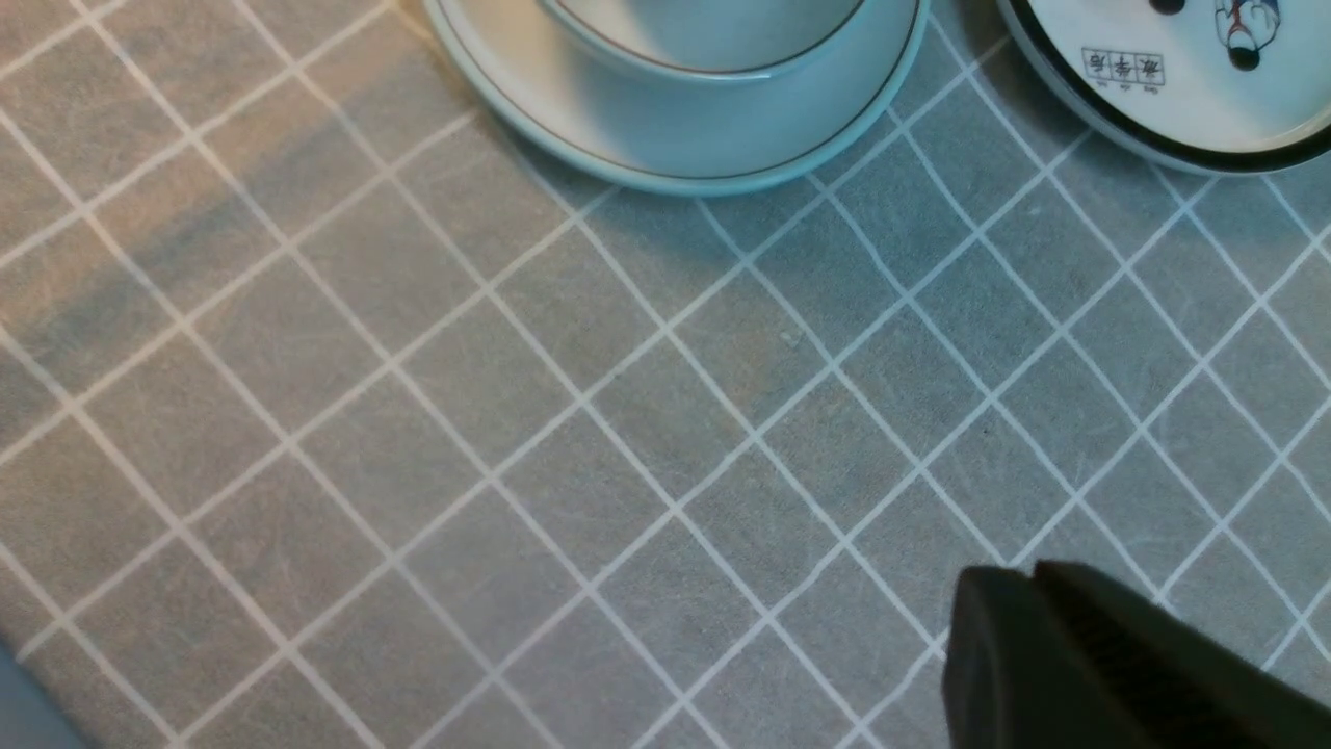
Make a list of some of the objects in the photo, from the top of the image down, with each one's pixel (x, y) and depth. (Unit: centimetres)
light blue bowl: [614, 52]; 28.4 cm
white plate with black rim: [1203, 86]; 37.6 cm
white plate with black rim: [614, 123]; 31.4 cm

